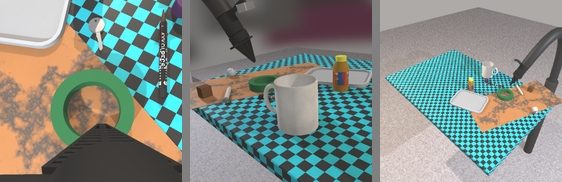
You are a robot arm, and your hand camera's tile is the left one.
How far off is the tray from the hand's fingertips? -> 253 millimeters
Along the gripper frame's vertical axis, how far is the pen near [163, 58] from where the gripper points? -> Up: 55 millimeters
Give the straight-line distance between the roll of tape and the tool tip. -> 91 millimeters
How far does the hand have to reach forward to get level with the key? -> 142 millimeters
